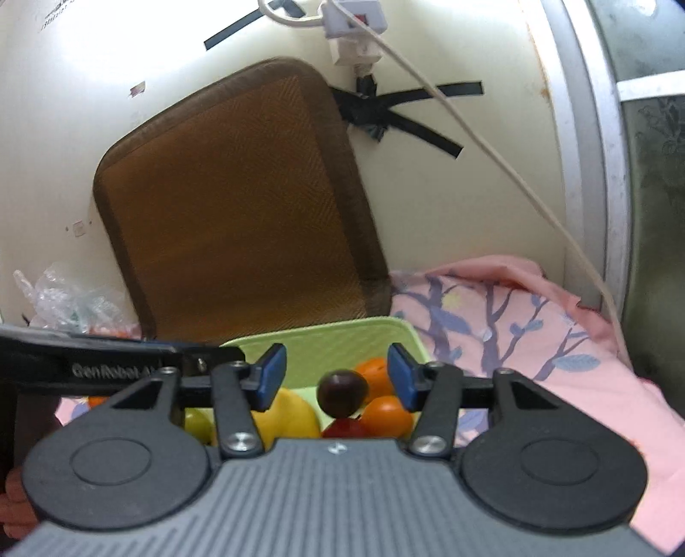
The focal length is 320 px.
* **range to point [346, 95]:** 33.5 cm.
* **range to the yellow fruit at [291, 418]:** 15.3 cm.
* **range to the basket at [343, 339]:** 27.0 cm.
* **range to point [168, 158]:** 36.5 cm.
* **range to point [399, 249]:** 39.1 cm.
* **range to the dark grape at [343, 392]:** 16.5 cm.
